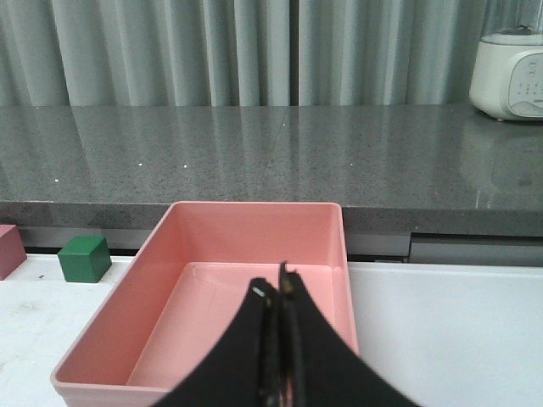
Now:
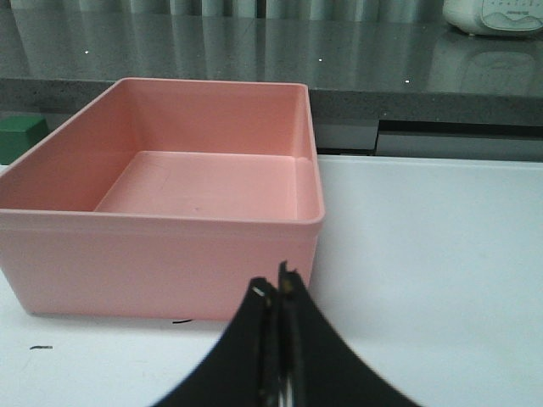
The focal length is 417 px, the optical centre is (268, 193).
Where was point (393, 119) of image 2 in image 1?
[424, 232]
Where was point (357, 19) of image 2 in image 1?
[386, 102]
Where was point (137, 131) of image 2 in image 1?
[185, 247]
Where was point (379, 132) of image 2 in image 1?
[412, 241]
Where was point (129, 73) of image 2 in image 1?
[179, 192]
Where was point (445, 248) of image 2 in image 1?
[482, 382]
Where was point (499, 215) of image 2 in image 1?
[534, 339]
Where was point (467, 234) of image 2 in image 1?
[503, 363]
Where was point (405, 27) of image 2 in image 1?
[433, 111]
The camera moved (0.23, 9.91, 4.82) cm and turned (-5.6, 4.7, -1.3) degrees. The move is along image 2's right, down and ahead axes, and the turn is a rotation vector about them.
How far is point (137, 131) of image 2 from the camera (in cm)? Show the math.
Same point in image 1: (185, 247)
Lens distortion: small
Without the rotation = (185, 247) rotated by (5.6, -4.7, 1.3) degrees = (149, 204)
Disparity in y = 204 - 131 = 73 px
Pixels from centre = 204 - 193 = 11 px
Depth = (focal length * move down - pixels from centre * move ahead) / disparity = (417 * 9.91 - 11 * 4.82) / 73 = (4132.47 - 53.02) / 73 = 4079.45 / 73 = 55.9 cm
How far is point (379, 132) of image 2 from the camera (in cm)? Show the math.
Same point in image 1: (412, 241)
Lens distortion: small
Without the rotation = (412, 241) rotated by (5.6, -4.7, 1.3) degrees = (373, 202)
Disparity in y = 202 - 132 = 70 px
Pixels from centre = 202 - 193 = 9 px
Depth = (focal length * move down - pixels from centre * move ahead) / disparity = (417 * 9.91 - 9 * 4.82) / 70 = (4132.47 - 43.38) / 70 = 4089.09 / 70 = 58.4 cm
